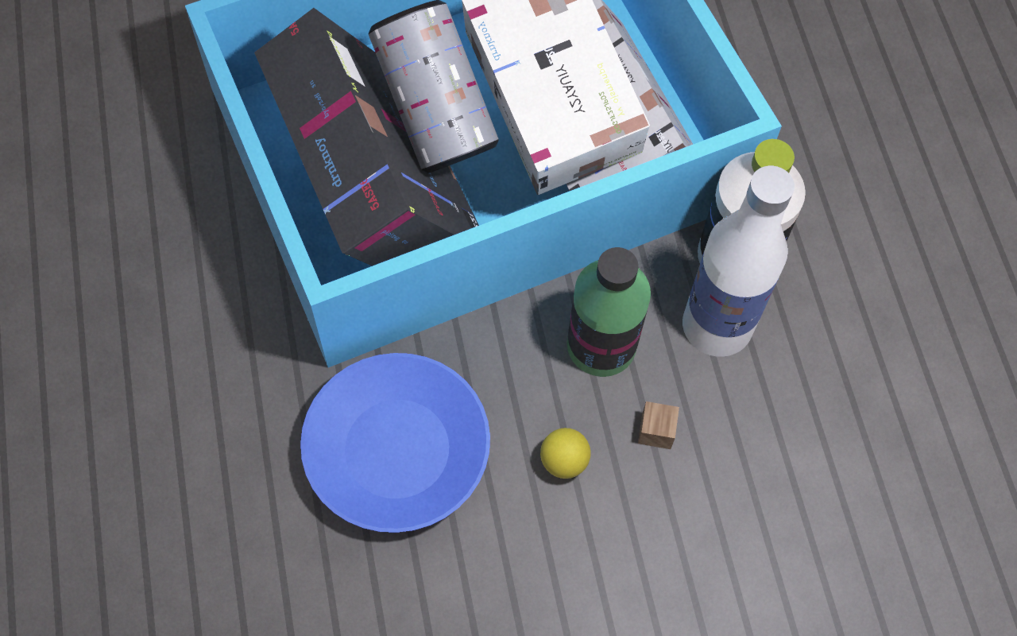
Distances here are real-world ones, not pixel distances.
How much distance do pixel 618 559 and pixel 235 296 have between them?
0.388 m

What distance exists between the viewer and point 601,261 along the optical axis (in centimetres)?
97.4

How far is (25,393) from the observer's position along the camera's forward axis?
1.077 m

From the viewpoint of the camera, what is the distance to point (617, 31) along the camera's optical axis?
1111mm

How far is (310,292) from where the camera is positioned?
3.238ft

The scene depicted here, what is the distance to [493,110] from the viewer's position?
1.197m

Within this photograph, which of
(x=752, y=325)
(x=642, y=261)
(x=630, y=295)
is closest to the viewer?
(x=630, y=295)

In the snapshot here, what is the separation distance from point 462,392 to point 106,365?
29.6 cm

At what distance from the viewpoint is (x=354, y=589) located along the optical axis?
3.331 feet

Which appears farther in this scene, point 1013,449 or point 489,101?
point 489,101

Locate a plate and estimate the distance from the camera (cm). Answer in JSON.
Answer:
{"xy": [395, 442], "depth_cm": 106.1}

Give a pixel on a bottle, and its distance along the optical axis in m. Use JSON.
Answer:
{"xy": [740, 267], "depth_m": 0.968}

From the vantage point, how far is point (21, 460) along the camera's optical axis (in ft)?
3.456

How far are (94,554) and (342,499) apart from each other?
0.196 meters

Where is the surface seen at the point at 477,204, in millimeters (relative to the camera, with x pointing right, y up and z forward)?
(-27, 99, 1155)

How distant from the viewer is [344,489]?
103.7cm

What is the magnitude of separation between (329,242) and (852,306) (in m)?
0.451

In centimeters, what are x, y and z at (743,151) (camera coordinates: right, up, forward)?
(19.0, 13.5, 106.7)

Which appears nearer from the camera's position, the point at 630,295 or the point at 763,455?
the point at 630,295
